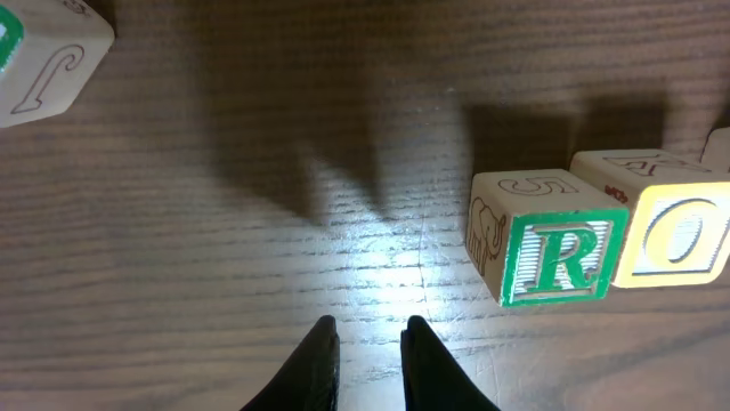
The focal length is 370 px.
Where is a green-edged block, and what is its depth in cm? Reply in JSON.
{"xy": [564, 246], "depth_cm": 9.2}
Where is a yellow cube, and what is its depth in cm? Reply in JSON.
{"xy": [673, 192], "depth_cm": 8.8}
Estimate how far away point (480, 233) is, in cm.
10.9
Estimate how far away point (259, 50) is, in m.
0.10
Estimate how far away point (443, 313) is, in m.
0.14
